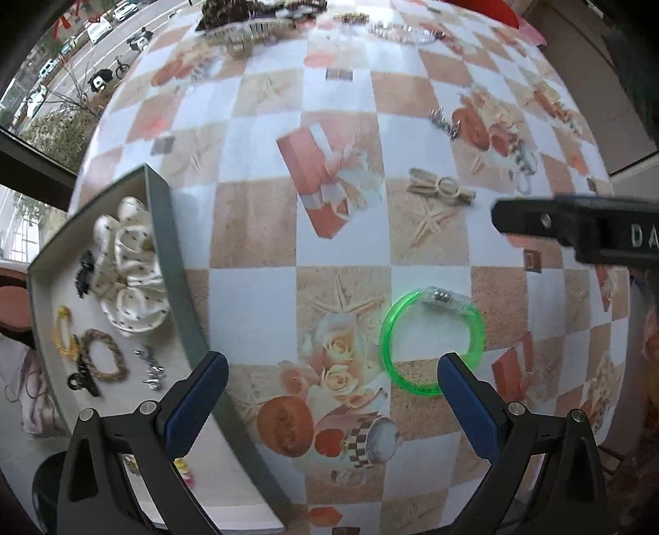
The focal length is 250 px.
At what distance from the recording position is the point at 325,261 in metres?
0.170

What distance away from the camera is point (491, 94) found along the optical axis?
0.626 feet

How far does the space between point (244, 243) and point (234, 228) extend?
0.014 m

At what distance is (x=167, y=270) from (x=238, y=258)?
5.1 cm

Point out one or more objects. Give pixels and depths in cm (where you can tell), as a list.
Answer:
- grey tray (165, 230): 14.8 cm
- beige hair clip (441, 187): 17.7 cm
- rope bracelet (103, 354)
- white scrunchie (131, 268): 13.4 cm
- green plastic bangle (433, 336)

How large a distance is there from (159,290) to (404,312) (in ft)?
0.558

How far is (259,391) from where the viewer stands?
16.1 cm

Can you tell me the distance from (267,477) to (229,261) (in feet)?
0.541

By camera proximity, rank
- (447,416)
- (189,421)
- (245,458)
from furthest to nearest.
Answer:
1. (447,416)
2. (245,458)
3. (189,421)

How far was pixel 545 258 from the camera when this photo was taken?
0.177 m

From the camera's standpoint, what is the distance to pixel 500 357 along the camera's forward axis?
168 mm

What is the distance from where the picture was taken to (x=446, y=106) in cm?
18.5

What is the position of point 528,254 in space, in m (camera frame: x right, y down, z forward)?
(0.174, -0.023, 0.176)

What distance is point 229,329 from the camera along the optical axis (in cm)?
16.4

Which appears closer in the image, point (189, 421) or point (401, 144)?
point (189, 421)

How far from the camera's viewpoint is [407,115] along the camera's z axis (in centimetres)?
18.2

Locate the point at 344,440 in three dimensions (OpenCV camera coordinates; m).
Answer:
(0.009, 0.117, 0.160)

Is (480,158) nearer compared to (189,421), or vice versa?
(189,421)
